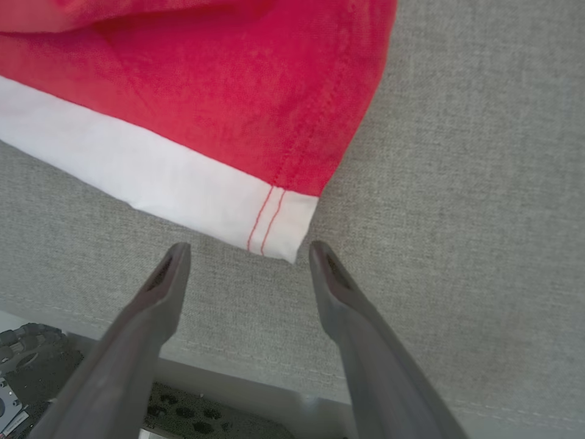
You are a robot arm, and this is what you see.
Are the camera and point (411, 175) separated by more than 10 inches? Reply YES or NO. -> NO
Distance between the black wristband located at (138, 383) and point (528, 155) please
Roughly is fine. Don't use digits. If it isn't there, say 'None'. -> None
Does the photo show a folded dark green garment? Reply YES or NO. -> NO
For this photo, is point (145, 335) or point (293, 80) closer to the camera? -> point (145, 335)
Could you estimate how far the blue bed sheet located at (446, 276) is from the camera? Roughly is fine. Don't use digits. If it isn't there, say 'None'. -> None
